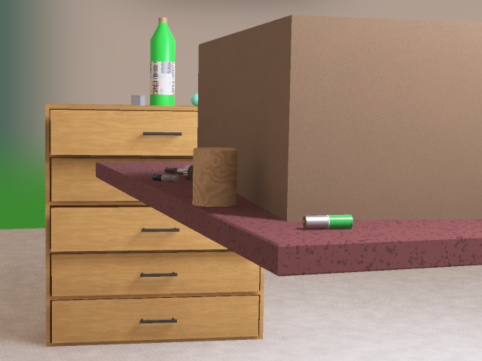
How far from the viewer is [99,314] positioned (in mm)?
2987

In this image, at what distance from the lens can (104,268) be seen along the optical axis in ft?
9.758

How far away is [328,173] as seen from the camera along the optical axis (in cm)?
93.8

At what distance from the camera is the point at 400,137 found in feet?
3.120

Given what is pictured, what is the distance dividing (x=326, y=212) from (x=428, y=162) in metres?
0.129

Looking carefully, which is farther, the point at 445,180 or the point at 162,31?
the point at 162,31

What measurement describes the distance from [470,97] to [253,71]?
0.896 feet

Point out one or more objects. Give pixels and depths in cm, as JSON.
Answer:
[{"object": "battery", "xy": [327, 222], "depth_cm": 87.5}]

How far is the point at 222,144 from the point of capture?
1286 millimetres

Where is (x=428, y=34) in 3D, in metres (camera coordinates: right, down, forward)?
(0.205, -0.160, 0.946)

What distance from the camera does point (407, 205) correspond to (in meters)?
0.961

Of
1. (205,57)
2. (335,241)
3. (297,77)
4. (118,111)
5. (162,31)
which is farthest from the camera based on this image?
(162,31)

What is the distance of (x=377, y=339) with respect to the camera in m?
3.142

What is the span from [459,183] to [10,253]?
13.161 ft

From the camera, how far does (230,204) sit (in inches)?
40.86

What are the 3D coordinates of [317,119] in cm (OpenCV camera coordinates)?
(8.2, -6.5, 92.9)

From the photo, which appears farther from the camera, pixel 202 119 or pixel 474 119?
pixel 202 119

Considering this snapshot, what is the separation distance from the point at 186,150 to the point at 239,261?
1.492 ft
